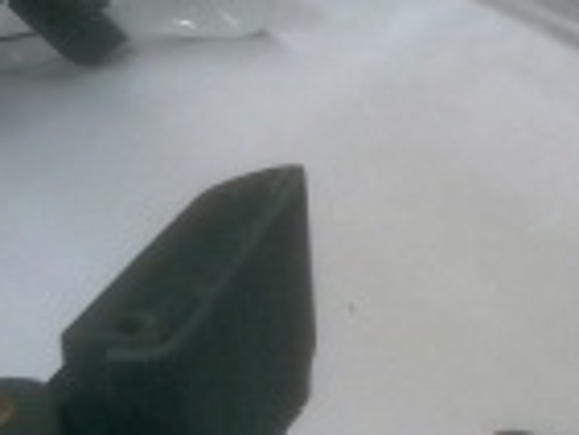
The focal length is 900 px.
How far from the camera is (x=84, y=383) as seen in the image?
0.234 ft

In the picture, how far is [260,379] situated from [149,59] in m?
0.324

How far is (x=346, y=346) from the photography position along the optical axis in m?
0.265

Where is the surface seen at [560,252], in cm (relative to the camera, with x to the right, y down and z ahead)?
(8.1, 1.1, 25.9)

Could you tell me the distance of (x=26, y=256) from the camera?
338 millimetres

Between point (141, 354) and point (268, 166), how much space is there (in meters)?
0.261

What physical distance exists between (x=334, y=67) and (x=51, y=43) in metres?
0.119

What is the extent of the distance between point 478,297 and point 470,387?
0.030 m

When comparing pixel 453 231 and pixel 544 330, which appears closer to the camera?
pixel 544 330

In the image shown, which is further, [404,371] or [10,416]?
[404,371]

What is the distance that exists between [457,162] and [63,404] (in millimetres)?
239

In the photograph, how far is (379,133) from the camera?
0.319 metres

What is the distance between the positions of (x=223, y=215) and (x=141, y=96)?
0.300 metres

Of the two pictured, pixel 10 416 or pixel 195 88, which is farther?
pixel 195 88

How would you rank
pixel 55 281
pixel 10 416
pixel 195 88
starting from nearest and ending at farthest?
pixel 10 416
pixel 55 281
pixel 195 88

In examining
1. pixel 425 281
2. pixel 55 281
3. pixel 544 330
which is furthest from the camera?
pixel 55 281

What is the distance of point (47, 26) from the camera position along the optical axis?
38.3 centimetres

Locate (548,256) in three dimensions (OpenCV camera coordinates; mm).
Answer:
(77, 12, 260)

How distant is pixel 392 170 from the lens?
30.5cm

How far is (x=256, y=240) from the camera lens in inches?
3.27

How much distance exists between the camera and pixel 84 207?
0.345m

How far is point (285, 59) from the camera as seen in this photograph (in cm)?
36.6

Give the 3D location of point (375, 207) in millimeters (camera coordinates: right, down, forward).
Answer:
(29, -3, 297)
